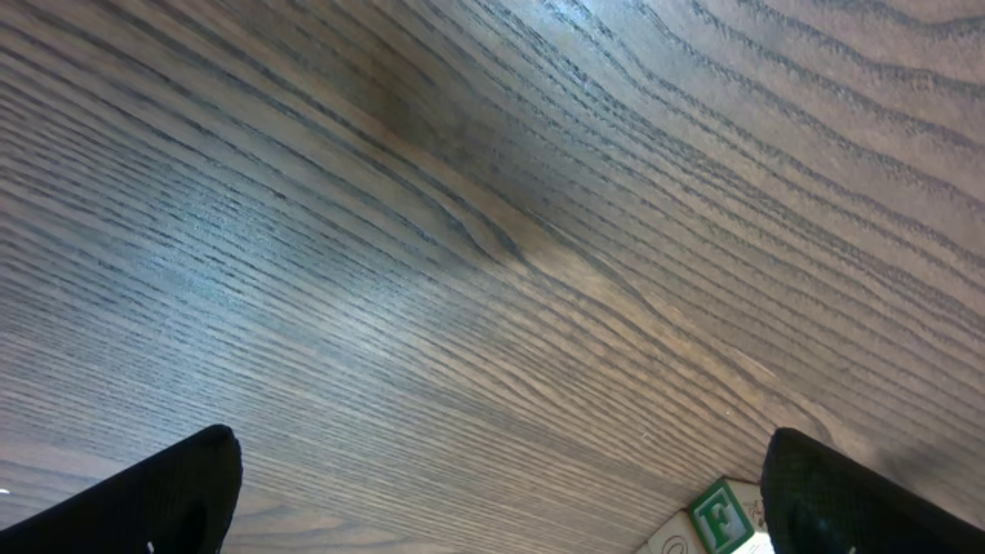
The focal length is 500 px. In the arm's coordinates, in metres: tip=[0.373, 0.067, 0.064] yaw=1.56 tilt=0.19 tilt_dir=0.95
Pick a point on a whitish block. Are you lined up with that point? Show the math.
Whitish block: pixel (727, 514)
Going straight down, the gripper lands at: (455, 263)
Offset right in the image ≈ 0.125 m
Offset up in the image ≈ -0.143 m
Image right, in the arm's axes = (cos(yaw), sin(yaw)) = (cos(1.56), sin(1.56)) = (0.011, 1.000)
Image up, in the arm's axes = (-sin(yaw), cos(yaw)) = (-1.000, 0.011)
Move = offset right · image right + offset up · image up = 0.125 · (0.011, 1.000) + (-0.143) · (-1.000, 0.011) = (0.144, 0.123) m
Goal = tip + move = (0.373, 0.067) + (0.144, 0.123) = (0.517, 0.190) m
Distance to move = √(0.144² + 0.123²) = 0.189 m
Lined up (within 0.02 m)? 0.189 ≥ 0.02, so no
